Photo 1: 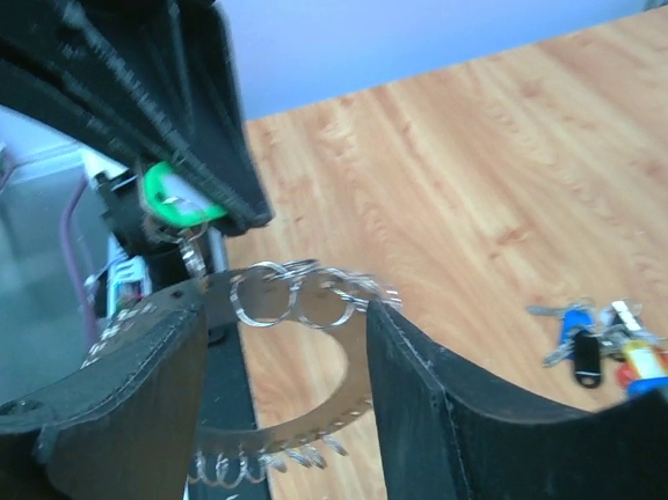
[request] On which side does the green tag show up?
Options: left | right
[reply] left
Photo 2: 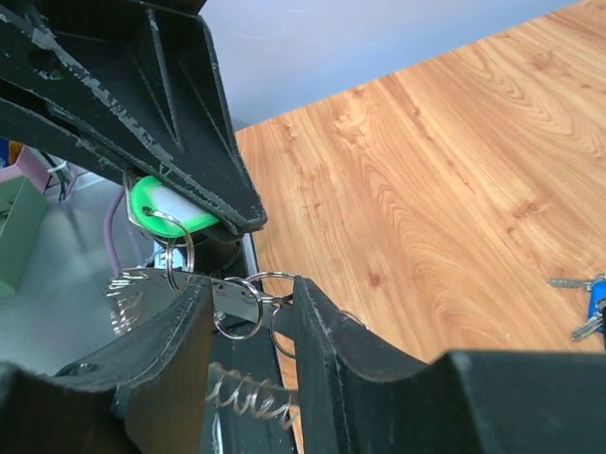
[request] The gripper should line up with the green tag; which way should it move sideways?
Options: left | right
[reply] left
